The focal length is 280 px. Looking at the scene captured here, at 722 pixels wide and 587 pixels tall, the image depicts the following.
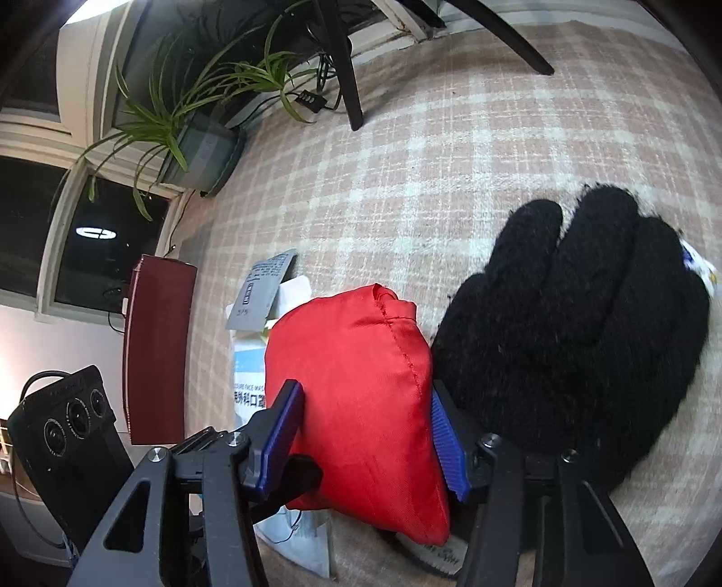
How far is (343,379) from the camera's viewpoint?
0.362ft

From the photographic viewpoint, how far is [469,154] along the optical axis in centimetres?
14.2

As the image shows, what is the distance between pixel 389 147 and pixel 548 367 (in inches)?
7.13

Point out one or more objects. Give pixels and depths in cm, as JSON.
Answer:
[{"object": "puffy red satin pouch", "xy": [356, 388], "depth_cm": 10.6}]

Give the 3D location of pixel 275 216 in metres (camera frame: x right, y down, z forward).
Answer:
(-0.087, -0.097, 0.261)

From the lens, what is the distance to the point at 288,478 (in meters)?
0.094

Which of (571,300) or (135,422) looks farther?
(135,422)

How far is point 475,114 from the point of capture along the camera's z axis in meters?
0.140

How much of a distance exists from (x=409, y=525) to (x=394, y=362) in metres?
0.066

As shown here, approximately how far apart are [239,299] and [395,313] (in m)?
0.166

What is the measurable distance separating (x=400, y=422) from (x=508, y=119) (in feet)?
0.595

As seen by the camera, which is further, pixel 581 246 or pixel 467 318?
pixel 467 318

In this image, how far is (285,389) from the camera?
10.9cm

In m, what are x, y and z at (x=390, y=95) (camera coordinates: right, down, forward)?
(0.025, -0.192, 0.190)

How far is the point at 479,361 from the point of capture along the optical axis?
103 mm

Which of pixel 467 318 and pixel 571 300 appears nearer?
pixel 571 300

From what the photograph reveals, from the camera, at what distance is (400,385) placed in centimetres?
10.1

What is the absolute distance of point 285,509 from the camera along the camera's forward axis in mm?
170
